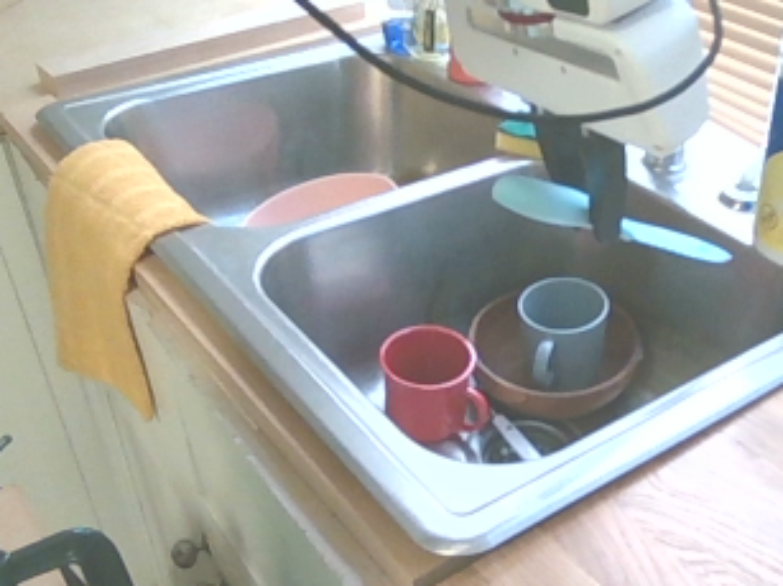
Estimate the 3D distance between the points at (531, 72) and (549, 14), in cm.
5.8
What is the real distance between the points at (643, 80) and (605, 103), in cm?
4.8
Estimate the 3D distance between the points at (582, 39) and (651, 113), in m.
0.059
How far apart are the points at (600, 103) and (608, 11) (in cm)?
7.5
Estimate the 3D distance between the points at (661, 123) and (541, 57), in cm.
9.8
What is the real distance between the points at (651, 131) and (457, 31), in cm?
17.4
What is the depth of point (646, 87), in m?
0.495
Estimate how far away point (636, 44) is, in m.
0.481
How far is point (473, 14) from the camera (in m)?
0.607
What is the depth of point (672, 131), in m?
0.507
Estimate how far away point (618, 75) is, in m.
0.516
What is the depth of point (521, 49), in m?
0.579
